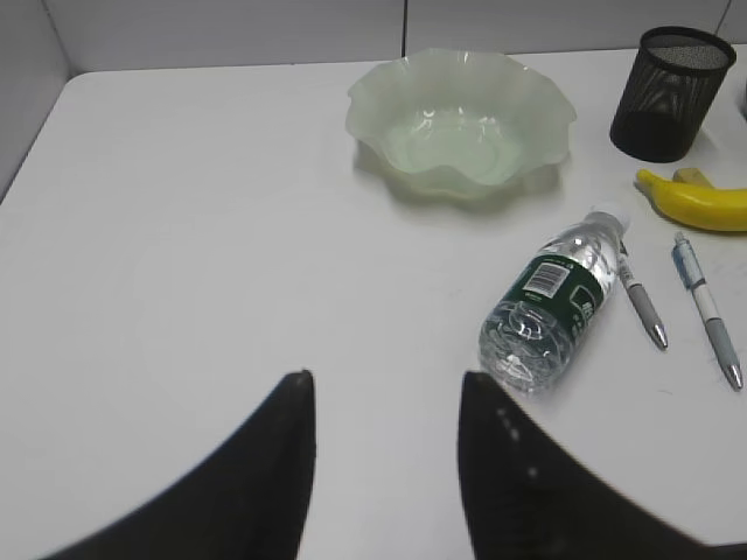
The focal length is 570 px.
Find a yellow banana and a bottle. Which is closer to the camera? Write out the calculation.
Yellow banana: at (702, 207), depth ≈ 48.7 cm
Bottle: at (532, 331), depth ≈ 36.6 cm
Compare the depths: 36.6 < 48.7
Answer: bottle
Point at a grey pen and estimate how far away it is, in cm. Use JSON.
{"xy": [685, 261], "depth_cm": 46.7}
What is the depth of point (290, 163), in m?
0.57
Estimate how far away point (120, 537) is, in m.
0.06
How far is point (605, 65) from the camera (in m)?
0.69
